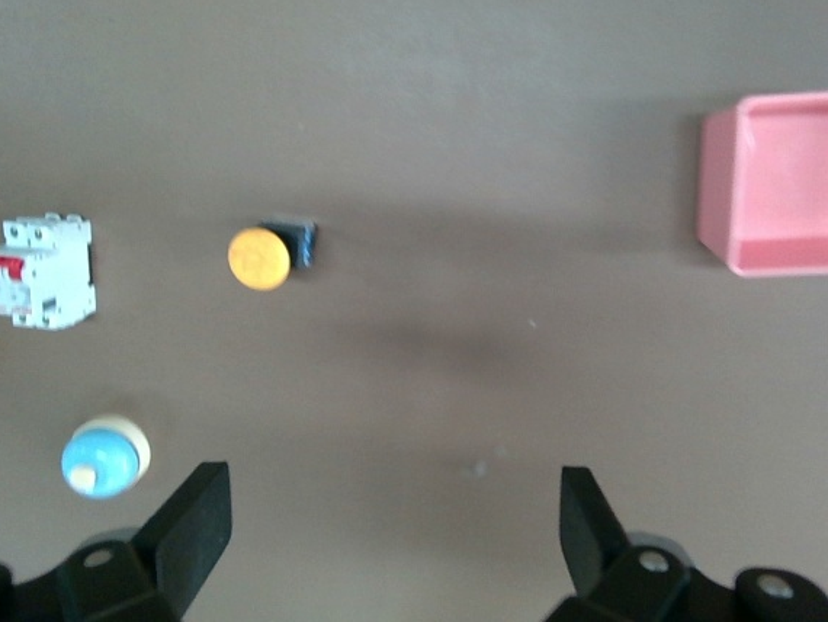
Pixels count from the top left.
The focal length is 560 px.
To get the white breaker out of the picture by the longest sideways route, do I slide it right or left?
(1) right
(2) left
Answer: (1) right
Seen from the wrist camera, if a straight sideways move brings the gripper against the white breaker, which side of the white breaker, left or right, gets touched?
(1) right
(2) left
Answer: (1) right
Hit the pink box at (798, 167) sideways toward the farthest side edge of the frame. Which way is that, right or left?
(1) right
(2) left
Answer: (2) left
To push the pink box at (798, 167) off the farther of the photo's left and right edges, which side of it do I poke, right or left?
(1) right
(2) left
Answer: (1) right
